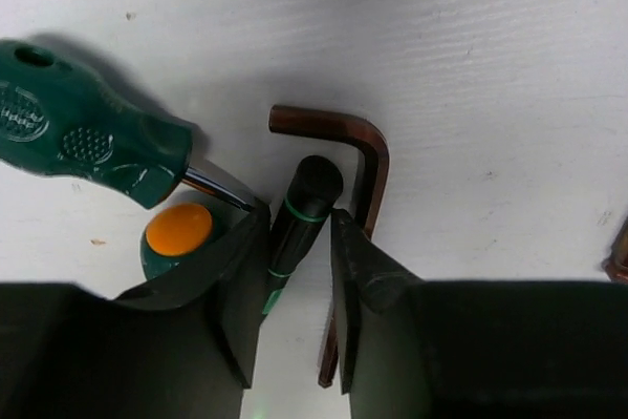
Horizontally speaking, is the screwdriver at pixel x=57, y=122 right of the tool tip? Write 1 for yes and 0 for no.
0
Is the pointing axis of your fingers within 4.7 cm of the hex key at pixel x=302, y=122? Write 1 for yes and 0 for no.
1
